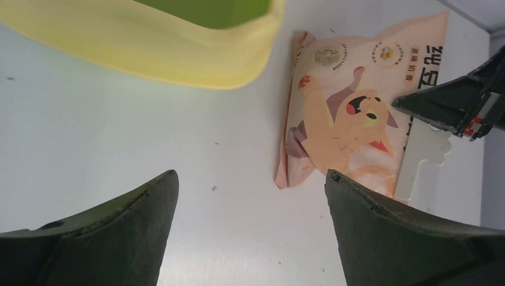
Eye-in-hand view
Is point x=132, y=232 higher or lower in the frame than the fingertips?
Lower.
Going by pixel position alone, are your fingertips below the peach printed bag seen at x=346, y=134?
Yes.
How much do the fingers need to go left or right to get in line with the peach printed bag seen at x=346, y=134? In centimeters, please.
Right by 12.9 cm.
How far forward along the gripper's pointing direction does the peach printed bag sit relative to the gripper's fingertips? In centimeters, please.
15.2 cm.
